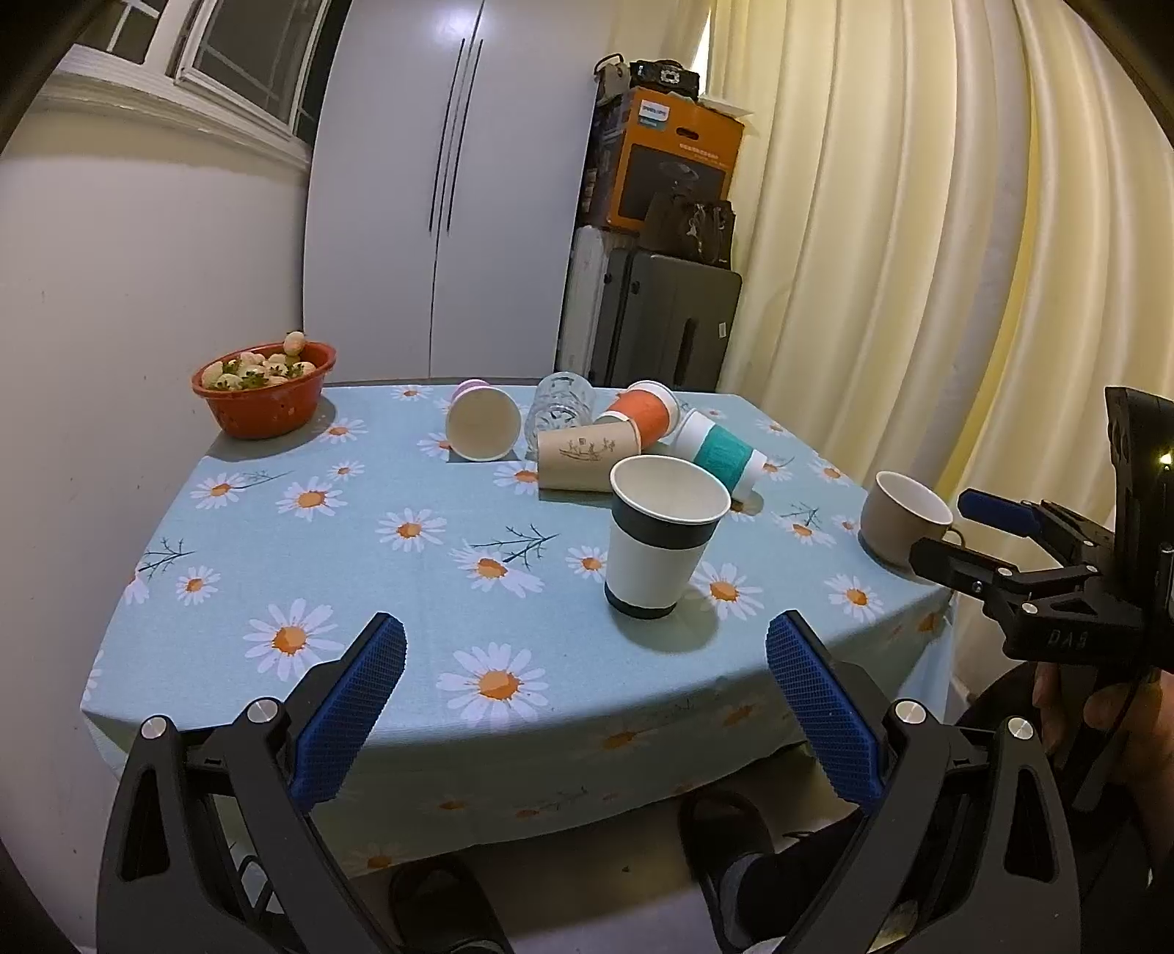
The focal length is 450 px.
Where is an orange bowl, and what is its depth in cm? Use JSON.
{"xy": [258, 412], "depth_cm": 37.2}
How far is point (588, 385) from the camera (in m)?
0.491
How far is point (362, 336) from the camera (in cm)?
147.0
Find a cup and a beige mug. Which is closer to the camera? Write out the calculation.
Cup: pixel (646, 571), depth ≈ 26.9 cm
Beige mug: pixel (902, 511), depth ≈ 35.5 cm
Compare the depths: 26.9 < 35.5
Closer: cup
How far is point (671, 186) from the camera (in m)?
1.260
